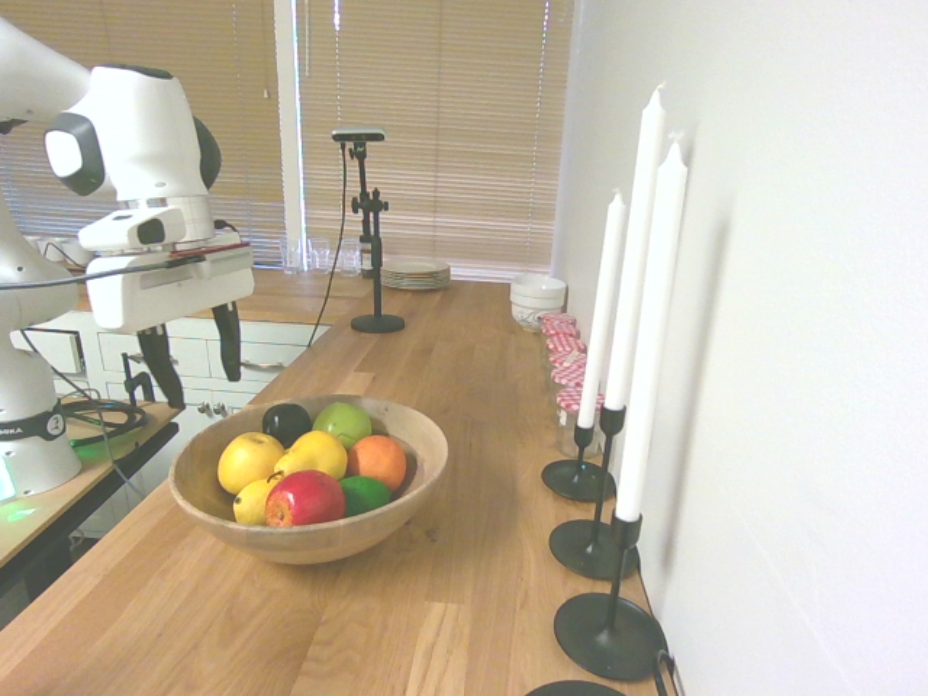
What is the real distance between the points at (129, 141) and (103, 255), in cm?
11.3
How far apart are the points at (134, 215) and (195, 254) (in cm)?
6.6
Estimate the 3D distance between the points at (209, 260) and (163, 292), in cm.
7.7
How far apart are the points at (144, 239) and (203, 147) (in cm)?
19.0
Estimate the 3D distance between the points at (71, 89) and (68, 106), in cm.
2.3
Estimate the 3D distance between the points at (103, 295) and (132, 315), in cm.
3.0
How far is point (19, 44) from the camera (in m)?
0.664
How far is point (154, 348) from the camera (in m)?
0.583
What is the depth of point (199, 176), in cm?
59.4
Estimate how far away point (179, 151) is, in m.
0.562
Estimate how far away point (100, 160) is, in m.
0.564
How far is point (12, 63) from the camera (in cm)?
65.9
